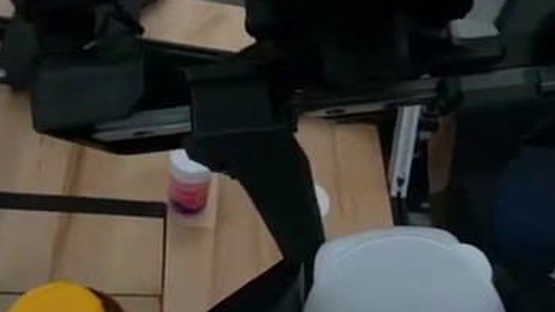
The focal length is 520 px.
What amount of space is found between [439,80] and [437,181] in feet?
0.103

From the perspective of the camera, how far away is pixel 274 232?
0.499 feet

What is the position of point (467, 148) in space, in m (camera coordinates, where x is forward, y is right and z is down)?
(0.143, 0.055, -0.002)

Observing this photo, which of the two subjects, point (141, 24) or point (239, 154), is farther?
point (141, 24)

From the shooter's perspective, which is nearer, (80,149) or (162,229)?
(162,229)

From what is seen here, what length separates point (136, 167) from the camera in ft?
1.837

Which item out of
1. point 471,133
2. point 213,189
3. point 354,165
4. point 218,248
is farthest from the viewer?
point 354,165

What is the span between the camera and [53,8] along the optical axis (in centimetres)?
52.3

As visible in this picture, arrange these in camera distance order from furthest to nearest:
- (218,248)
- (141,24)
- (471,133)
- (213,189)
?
(141,24)
(213,189)
(218,248)
(471,133)

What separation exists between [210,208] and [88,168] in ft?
0.411

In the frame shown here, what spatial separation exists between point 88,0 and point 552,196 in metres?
0.895

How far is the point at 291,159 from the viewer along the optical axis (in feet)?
0.475

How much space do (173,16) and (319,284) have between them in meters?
0.653

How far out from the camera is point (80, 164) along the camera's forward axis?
0.551m

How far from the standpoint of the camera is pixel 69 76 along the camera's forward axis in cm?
15.0

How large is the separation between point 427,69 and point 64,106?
10.1 cm

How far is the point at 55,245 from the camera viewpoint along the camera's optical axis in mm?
492

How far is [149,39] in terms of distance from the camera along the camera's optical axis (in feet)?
2.037

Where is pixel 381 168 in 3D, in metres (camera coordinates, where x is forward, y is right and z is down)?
(0.616, 0.126, 0.016)

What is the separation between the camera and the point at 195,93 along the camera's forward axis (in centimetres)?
15.0

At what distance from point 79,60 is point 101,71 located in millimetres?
10

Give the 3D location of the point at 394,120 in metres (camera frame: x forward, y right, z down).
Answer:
(0.639, 0.147, -0.044)

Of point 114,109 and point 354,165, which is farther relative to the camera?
point 354,165
